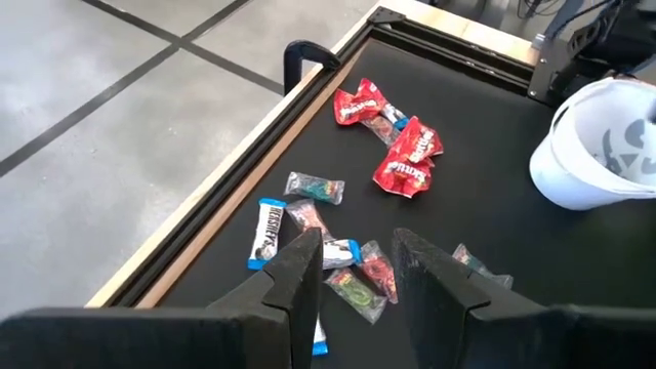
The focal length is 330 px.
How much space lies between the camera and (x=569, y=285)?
399 millimetres

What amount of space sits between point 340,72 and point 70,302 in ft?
4.093

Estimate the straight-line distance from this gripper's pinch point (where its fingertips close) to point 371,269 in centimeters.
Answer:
29.1

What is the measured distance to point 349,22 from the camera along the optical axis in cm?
221.9

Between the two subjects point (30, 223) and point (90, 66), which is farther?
point (90, 66)

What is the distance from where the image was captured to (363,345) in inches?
13.66

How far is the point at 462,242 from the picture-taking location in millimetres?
420

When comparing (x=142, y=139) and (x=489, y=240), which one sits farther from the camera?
(x=142, y=139)

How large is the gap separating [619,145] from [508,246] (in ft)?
0.700

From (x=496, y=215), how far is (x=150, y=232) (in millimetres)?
1288

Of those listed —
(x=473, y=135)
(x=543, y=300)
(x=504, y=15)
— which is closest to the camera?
(x=543, y=300)

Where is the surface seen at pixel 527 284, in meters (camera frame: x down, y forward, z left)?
(0.117, 0.396, -0.237)

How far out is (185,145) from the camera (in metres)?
1.558

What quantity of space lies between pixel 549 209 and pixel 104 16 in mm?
2602

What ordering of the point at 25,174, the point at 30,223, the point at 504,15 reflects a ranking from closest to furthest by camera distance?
the point at 30,223
the point at 25,174
the point at 504,15

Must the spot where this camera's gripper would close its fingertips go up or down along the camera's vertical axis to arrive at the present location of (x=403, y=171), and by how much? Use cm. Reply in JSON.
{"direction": "up", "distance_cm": 4.0}

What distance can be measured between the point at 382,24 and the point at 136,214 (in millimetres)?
1215

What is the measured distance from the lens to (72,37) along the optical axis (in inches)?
76.24

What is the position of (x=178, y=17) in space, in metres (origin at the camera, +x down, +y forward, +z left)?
(-1.086, 2.108, 0.969)

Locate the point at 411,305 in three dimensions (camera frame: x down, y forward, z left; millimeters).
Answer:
(31, 88, -22)

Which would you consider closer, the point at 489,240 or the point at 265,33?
the point at 489,240

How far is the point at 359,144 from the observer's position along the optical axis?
0.497 metres

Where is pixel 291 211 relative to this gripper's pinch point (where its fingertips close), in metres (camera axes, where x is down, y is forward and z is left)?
(0.012, 0.310, 0.059)

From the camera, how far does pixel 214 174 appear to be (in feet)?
1.466

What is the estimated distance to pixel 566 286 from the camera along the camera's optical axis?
0.398 meters

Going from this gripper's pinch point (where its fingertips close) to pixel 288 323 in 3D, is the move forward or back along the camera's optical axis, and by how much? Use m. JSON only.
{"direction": "back", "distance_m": 0.055}

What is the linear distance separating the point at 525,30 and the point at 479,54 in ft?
6.448
